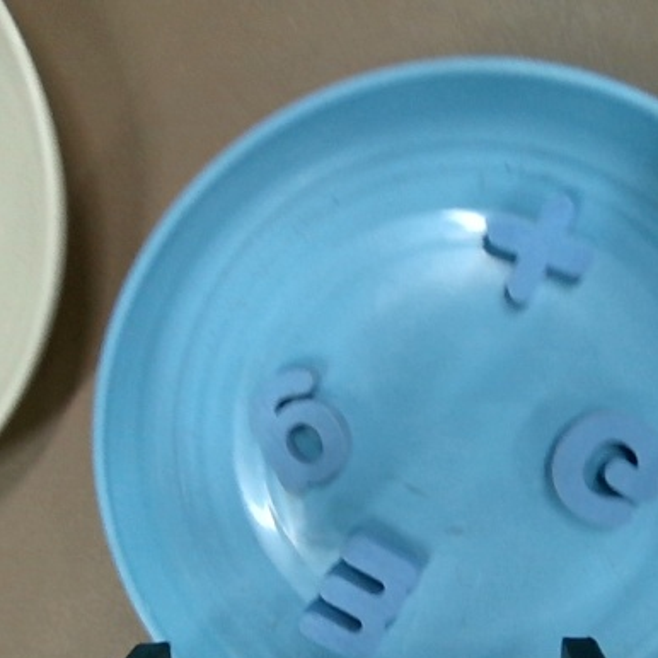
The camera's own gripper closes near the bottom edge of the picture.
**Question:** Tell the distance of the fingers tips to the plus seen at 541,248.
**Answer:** 4.5 inches, roughly.

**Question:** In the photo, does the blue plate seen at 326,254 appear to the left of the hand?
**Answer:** Yes

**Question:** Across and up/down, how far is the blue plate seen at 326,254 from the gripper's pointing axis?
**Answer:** Shift 0.5 inches left and 4.0 inches up.

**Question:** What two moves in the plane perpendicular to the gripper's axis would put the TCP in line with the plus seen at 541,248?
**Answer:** Shift 1.8 inches right and 4.0 inches up.

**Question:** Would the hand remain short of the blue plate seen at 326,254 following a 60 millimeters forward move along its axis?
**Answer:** No

